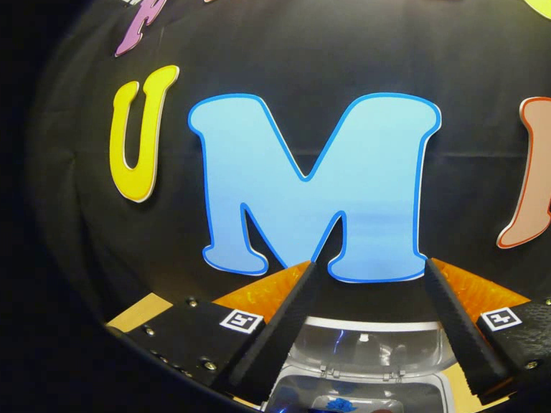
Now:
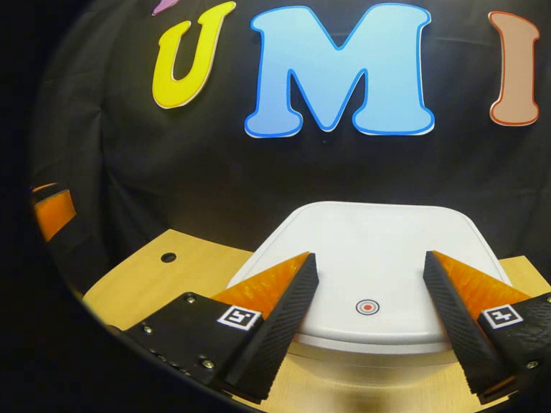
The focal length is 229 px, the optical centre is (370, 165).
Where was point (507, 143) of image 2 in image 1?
[509, 260]
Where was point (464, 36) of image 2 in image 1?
[484, 145]
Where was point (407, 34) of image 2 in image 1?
[406, 152]
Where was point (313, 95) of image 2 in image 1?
[277, 241]
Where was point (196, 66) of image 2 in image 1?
[143, 157]
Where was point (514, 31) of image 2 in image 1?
[547, 125]
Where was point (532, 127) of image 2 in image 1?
[539, 238]
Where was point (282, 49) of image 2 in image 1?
[228, 174]
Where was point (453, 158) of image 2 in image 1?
hidden
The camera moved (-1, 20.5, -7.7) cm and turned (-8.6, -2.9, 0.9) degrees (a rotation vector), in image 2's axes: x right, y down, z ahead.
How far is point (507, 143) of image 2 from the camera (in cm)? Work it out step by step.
In image 1: (509, 260)
Lens distortion: too large to triangulate
Depth ≈ 42.2 cm
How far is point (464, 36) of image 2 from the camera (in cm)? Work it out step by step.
In image 1: (484, 145)
Lens distortion: too large to triangulate
Depth ≈ 34.9 cm
